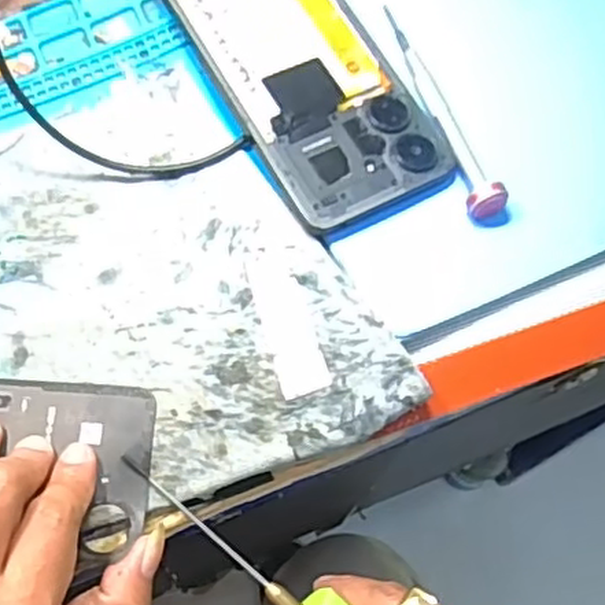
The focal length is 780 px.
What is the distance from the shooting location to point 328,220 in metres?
0.351

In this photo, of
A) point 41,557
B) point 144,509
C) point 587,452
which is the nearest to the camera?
point 41,557

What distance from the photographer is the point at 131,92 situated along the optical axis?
383 mm

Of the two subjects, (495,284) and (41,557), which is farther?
(495,284)

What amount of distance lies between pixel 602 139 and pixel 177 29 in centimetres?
20.9

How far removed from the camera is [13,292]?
0.340 m

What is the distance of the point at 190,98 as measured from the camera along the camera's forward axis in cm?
38.4

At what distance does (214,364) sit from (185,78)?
146mm

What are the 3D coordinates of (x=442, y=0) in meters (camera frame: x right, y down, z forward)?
(0.067, -0.148, 0.423)

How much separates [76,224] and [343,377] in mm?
142

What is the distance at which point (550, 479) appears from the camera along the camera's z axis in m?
1.291

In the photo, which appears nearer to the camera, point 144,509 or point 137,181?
point 144,509

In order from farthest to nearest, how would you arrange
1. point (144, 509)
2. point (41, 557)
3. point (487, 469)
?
point (487, 469)
point (144, 509)
point (41, 557)

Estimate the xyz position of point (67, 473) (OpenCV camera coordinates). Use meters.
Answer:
(-0.093, 0.067, 0.292)

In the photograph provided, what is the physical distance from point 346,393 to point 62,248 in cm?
14.5

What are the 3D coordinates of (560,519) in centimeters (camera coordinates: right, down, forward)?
(41.3, 35.4, 128.7)

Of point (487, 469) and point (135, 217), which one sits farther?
point (487, 469)

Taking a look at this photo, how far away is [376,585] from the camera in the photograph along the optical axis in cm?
30.9

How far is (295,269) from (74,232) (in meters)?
0.103

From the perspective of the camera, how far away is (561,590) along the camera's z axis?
1.290 metres

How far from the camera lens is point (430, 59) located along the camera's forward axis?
40.0 centimetres

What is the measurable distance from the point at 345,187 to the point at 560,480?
3.475 feet

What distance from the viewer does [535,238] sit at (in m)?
0.365
